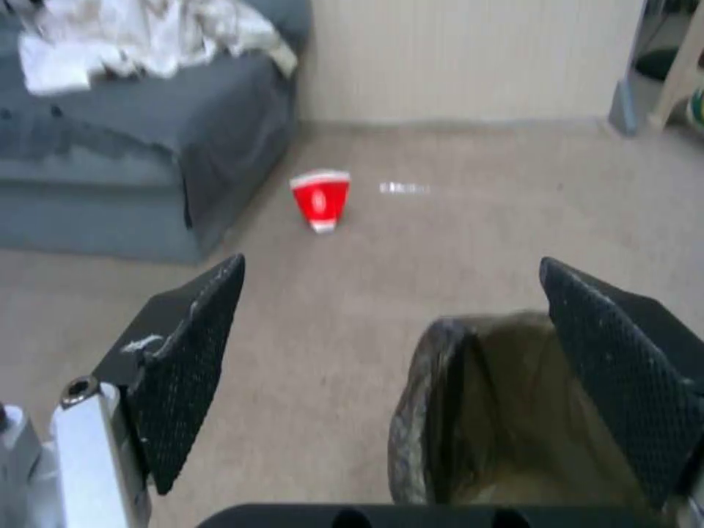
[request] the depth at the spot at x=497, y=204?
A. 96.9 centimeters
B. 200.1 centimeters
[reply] A
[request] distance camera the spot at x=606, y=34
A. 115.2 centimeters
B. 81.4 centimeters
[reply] A
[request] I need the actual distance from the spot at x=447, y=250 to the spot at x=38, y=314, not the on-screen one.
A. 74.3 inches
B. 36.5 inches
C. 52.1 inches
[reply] B
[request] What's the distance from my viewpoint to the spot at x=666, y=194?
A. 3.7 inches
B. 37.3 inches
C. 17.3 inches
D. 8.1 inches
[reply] B
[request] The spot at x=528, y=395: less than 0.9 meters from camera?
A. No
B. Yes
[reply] B
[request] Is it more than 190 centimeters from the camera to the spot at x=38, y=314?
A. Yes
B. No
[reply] B
